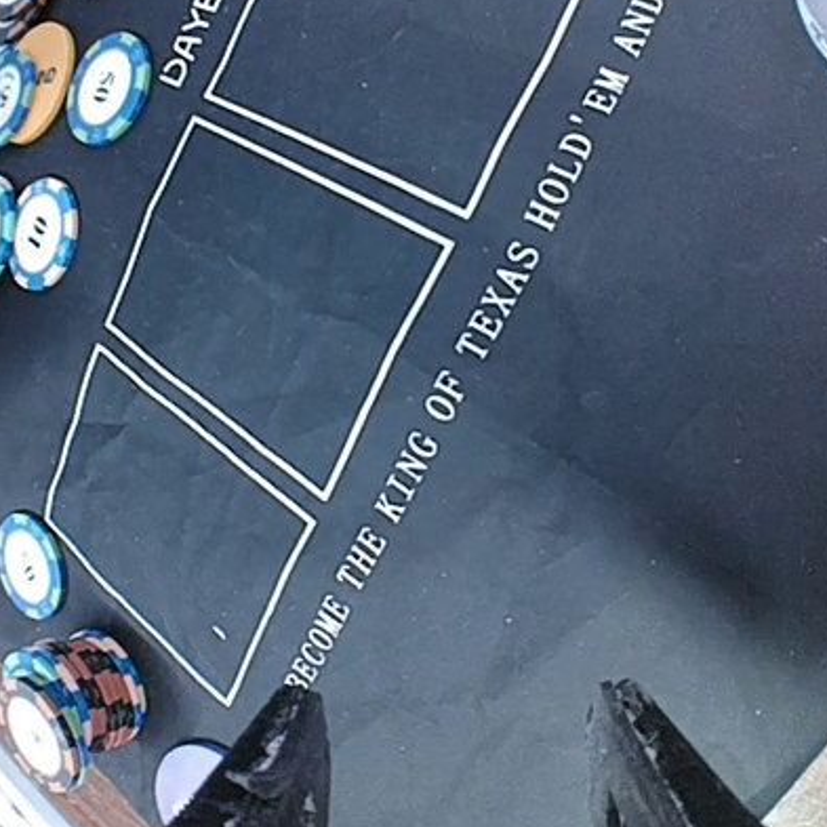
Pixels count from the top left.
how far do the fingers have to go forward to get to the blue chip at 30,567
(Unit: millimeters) I'd say 105 mm.
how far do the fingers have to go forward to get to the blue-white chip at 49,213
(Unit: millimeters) I'd say 154 mm.
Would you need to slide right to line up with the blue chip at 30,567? no
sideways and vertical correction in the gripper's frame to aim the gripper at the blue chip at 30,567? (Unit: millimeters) To center the blue chip at 30,567 on the tool axis, the gripper moves 151 mm left and 76 mm down.
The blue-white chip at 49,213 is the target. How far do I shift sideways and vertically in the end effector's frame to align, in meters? Move the gripper 0.138 m left and 0.039 m up.
